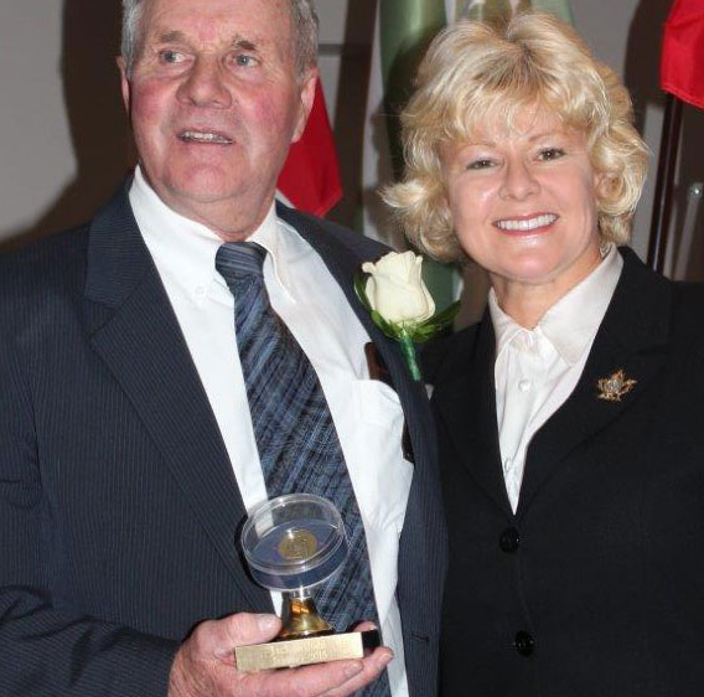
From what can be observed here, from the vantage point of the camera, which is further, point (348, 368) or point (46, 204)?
point (46, 204)

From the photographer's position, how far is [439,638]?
6.71ft

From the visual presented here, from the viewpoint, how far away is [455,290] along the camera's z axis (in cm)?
327

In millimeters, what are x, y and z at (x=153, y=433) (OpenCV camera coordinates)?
(-260, 111, 1745)

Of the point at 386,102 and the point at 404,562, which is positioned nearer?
the point at 404,562

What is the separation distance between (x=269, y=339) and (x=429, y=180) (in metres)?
0.59

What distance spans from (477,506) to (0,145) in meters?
3.90

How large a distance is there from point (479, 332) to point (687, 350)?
417 mm

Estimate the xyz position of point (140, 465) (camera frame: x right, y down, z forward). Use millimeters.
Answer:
(-276, 153, 1742)

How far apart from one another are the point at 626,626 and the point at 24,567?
33.3 inches

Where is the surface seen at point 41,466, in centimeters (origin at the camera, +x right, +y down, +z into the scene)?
(-40, 15, 173)

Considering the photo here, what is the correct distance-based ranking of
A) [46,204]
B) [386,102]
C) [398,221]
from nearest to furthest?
[398,221]
[386,102]
[46,204]

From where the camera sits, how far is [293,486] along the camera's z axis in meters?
1.79

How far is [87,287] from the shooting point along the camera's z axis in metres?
1.86

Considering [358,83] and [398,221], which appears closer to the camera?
[398,221]

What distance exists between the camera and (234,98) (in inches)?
80.5

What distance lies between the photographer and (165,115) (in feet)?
6.72

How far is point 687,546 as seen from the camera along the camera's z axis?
1911 millimetres

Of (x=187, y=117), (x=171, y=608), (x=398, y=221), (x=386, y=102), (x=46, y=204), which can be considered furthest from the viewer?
(x=46, y=204)

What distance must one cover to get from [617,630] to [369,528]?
384 mm

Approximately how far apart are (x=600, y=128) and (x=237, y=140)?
61cm

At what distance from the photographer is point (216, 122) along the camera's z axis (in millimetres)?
2023

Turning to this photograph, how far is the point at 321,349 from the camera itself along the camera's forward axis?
2105mm
